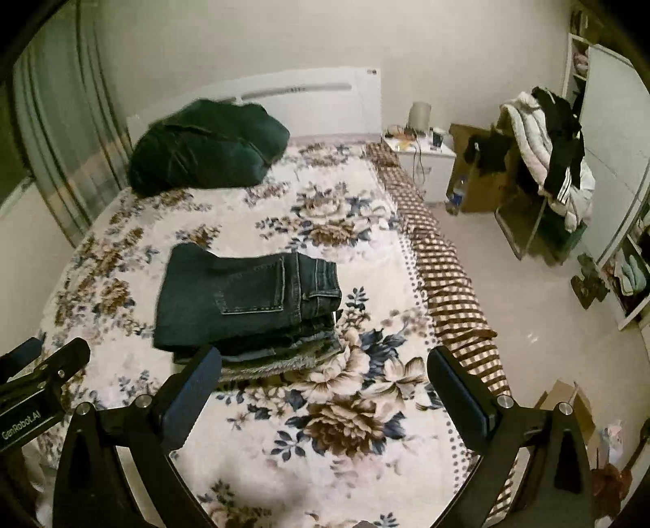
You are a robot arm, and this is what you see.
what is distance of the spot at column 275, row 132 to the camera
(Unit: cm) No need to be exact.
around 115 cm
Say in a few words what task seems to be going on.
folding and stacking clothes
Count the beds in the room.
There is one bed.
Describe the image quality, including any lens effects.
The image is fairly clear, with wide-angle distortion and dark, rounded corners.
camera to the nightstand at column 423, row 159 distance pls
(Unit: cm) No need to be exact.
around 134 cm
